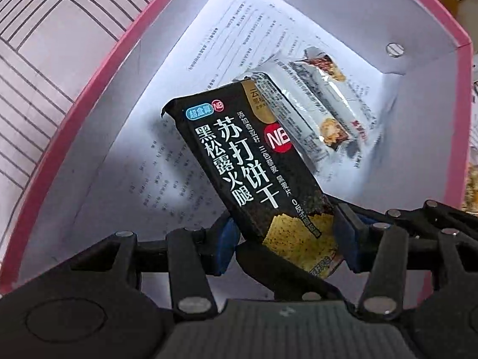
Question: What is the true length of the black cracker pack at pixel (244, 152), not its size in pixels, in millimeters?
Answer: 111 millimeters

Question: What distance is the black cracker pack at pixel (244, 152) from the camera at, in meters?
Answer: 0.155 meters

